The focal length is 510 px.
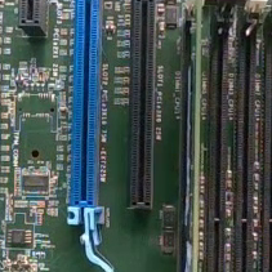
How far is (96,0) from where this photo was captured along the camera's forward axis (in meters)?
0.195

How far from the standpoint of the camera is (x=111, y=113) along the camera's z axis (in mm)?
197

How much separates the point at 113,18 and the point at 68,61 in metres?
0.024

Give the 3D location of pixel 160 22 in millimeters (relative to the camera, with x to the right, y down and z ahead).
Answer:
(10, -43, 201)

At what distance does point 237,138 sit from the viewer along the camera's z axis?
19.2 centimetres

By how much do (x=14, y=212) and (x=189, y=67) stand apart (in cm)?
8.6

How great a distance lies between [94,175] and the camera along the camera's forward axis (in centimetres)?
18.8

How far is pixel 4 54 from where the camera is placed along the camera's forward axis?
20.2 cm

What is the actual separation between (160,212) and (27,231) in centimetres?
5.1

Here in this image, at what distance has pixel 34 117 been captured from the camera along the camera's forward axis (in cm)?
19.8

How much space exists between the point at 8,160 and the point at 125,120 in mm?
47

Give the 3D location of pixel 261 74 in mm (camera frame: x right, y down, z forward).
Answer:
(48, -23, 196)

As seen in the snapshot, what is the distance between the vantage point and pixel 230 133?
193 mm

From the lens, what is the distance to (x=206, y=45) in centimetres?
19.7

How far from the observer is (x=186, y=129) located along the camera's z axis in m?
0.194

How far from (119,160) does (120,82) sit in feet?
0.097

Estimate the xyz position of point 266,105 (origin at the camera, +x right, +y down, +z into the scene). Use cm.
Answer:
(4.9, -1.2, 19.3)

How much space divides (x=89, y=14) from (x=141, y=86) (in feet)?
0.105
